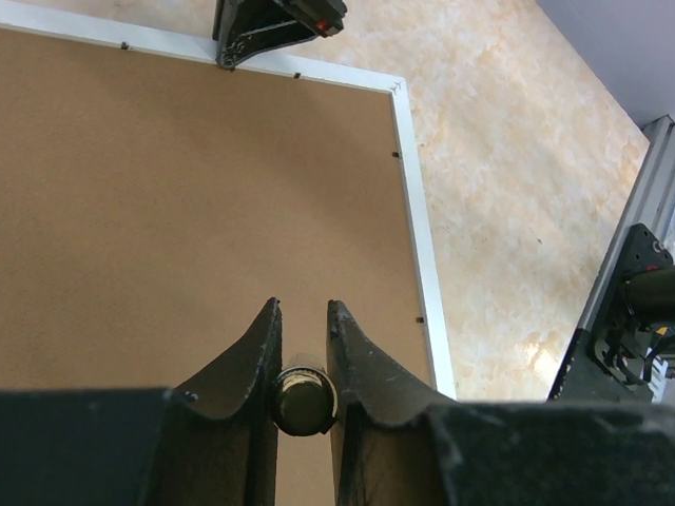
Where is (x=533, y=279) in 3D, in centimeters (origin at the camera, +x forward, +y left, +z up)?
(47.1, -19.6, -2.7)

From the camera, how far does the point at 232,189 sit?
331 mm

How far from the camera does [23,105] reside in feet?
0.903

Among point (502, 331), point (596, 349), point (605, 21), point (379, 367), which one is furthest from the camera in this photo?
point (605, 21)

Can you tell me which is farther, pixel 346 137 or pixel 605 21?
pixel 605 21

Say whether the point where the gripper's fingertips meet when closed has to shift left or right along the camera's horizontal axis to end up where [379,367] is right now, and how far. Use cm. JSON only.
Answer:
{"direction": "right", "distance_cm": 1.9}

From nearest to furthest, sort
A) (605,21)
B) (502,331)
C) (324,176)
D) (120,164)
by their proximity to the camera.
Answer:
(120,164), (324,176), (502,331), (605,21)

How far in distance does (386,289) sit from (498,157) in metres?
0.215

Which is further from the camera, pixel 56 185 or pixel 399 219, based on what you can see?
pixel 399 219

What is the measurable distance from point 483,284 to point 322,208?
0.584ft

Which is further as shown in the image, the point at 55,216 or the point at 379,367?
the point at 55,216

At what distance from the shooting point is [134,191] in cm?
29.6

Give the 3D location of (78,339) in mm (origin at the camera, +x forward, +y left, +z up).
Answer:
(261, 155, -52)

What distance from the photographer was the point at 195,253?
0.308 m

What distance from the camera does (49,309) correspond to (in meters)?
0.258

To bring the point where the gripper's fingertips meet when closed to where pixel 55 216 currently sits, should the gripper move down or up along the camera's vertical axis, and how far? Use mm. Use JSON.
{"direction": "up", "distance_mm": 42}

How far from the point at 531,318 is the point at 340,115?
0.269m

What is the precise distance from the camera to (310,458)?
310 mm

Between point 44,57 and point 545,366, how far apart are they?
1.607 ft

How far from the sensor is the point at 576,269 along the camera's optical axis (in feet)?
1.664

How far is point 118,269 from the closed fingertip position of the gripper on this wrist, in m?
0.186

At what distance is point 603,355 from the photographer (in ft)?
1.584

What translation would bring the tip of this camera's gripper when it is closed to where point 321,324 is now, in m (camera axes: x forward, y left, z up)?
(0.191, 0.003, -0.034)

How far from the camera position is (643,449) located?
1.33 inches

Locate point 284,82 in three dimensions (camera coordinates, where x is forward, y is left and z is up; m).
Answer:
(0.378, 0.045, 0.142)

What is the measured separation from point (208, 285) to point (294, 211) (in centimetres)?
8.9

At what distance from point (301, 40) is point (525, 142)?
30.9 centimetres
